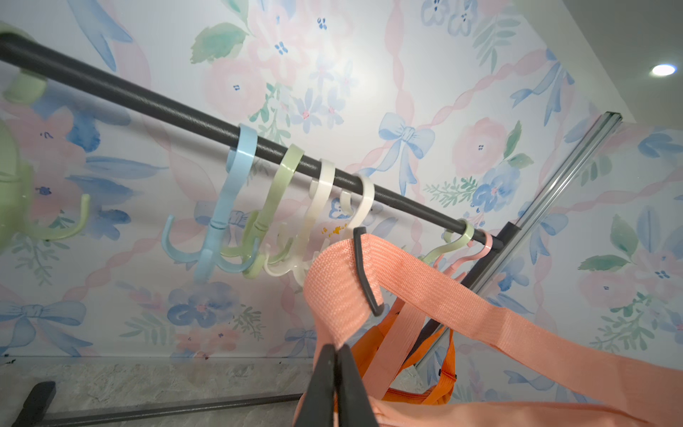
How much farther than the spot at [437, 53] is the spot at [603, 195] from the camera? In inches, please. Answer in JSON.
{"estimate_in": 6.7}
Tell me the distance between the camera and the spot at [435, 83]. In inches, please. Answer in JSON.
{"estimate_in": 18.9}
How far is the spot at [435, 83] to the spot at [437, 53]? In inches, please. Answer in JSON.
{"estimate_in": 1.9}
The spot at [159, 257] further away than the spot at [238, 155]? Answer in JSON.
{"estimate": true}
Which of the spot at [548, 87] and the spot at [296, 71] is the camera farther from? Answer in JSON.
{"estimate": "spot at [548, 87]"}
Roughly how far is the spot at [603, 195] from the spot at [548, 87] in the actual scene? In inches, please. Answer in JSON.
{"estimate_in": 12.4}
